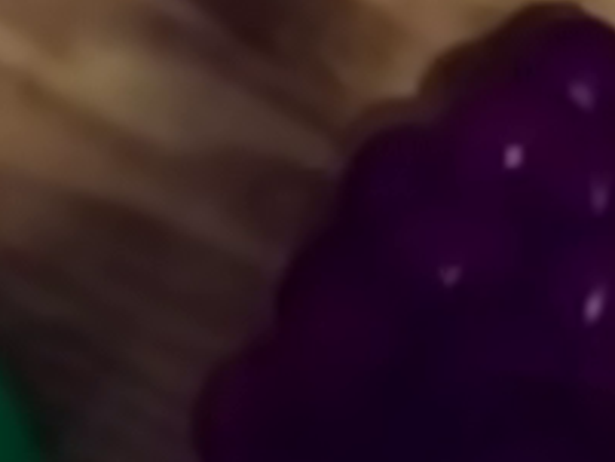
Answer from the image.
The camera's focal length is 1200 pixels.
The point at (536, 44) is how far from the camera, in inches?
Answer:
5.9 inches
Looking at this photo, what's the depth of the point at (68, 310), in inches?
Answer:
7.4 inches
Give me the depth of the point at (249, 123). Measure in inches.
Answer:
7.0 inches
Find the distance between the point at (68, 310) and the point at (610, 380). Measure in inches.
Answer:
3.5 inches
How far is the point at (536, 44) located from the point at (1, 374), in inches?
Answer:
3.6 inches
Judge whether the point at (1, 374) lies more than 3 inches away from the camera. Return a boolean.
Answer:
true
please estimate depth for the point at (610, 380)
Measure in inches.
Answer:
5.6 inches
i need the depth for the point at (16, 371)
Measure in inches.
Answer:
7.5 inches
